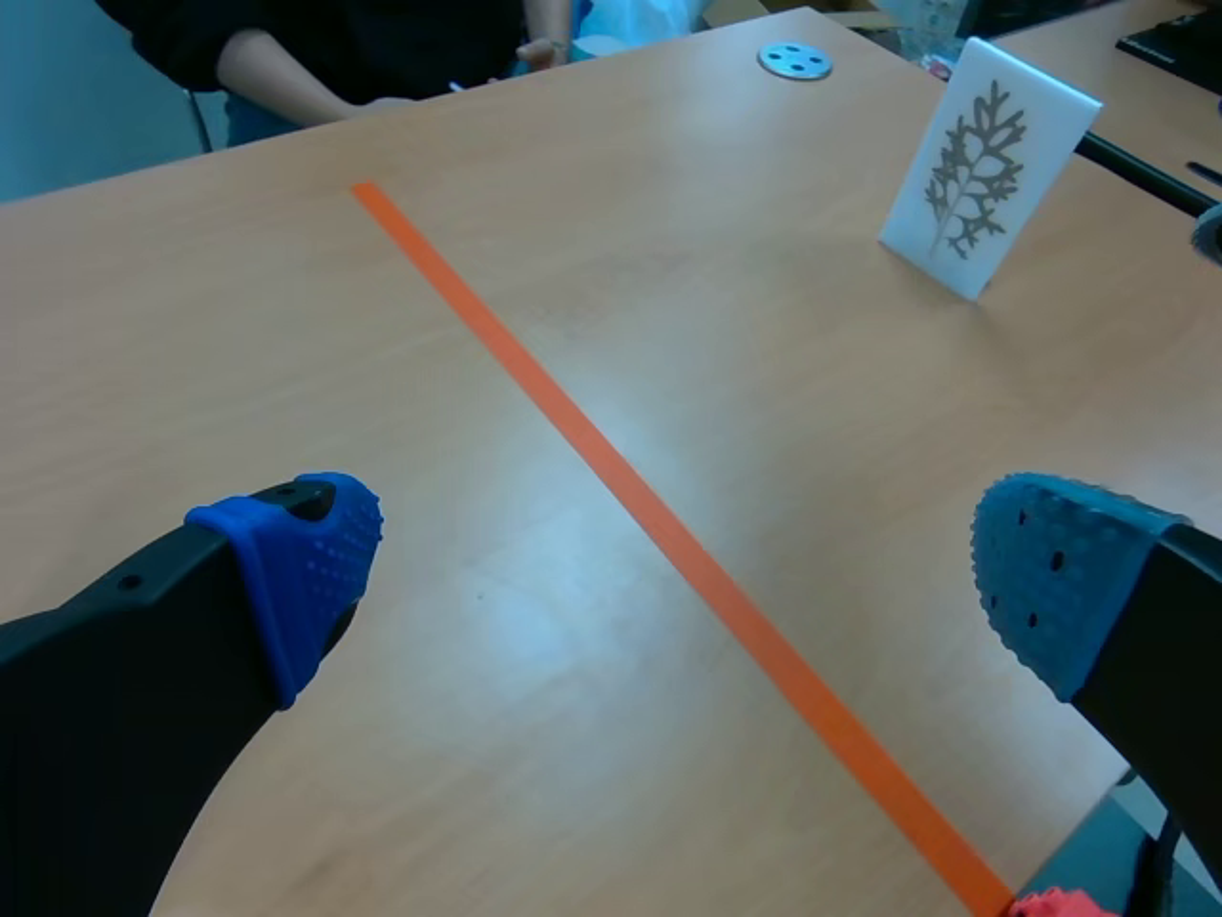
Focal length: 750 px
Estimate how far from the lens the branching-leaf card is. In mm, please. Roughly is fine. Just the number.
496

Is the branching-leaf card more than 200 mm in width? Reply YES or NO.
NO.

What's the span of the branching-leaf card along its longest direction, in mm? Roughly is fine. Just the number.
146

